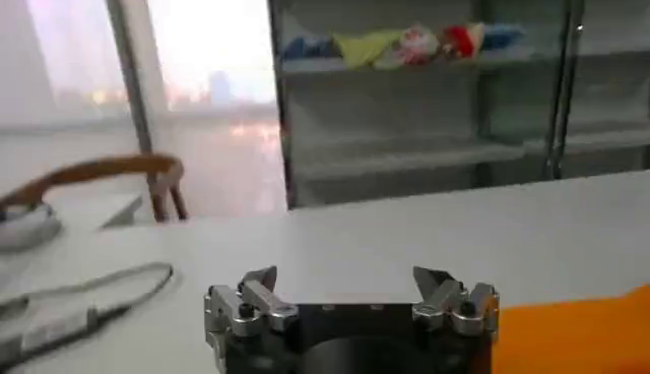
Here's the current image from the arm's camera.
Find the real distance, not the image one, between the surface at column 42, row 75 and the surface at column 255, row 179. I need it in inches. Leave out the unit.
42.1

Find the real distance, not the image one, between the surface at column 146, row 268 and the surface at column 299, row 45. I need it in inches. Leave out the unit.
36.8

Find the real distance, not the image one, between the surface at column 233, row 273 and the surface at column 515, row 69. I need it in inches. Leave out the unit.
53.6

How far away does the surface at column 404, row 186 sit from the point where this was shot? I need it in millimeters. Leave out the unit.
1605

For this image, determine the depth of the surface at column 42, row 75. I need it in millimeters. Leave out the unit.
1526

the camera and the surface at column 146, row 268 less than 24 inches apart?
Yes

